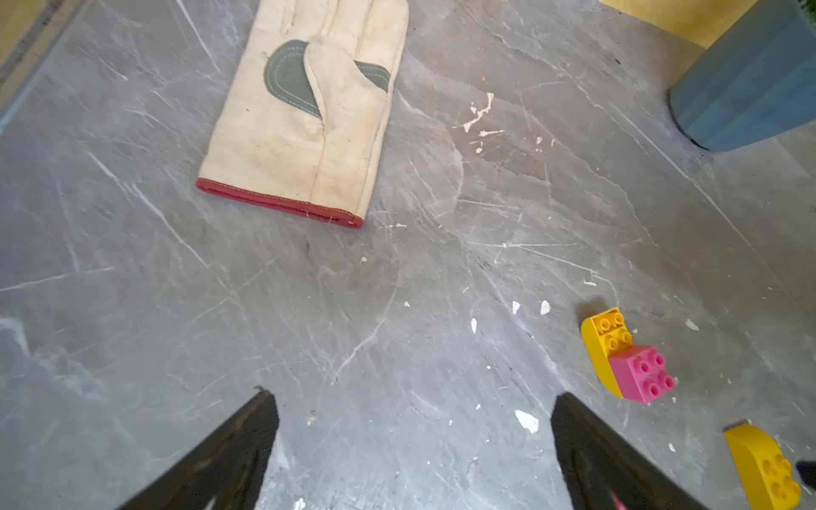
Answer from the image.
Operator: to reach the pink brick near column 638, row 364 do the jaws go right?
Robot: Yep.
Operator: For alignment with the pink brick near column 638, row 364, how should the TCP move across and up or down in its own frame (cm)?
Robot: Right by 17.5 centimeters, down by 8.5 centimeters.
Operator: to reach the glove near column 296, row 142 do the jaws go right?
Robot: Nope.
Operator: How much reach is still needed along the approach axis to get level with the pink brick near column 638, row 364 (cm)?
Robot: 9.4 centimeters.
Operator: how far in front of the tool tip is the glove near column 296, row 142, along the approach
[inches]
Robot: 7.4 inches.
